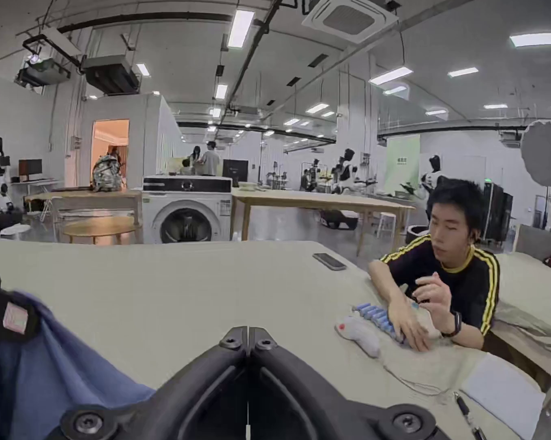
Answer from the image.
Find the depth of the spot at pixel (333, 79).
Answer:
Roughly 683.1 centimetres from the viewpoint.
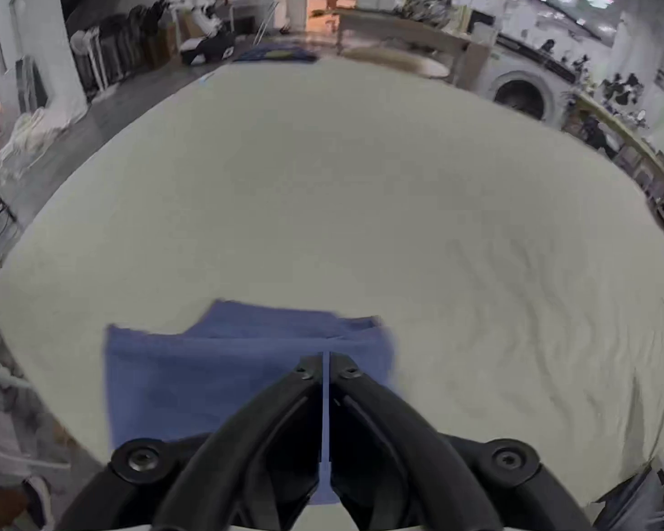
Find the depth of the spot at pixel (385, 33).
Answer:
Roughly 103.0 centimetres from the viewpoint.
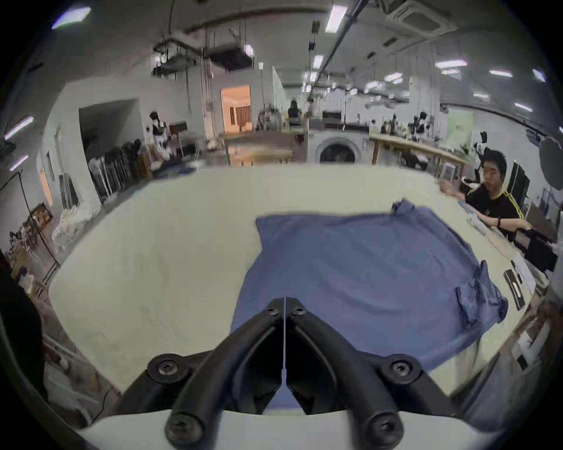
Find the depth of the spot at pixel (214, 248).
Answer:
Roughly 37.6 centimetres from the viewpoint.
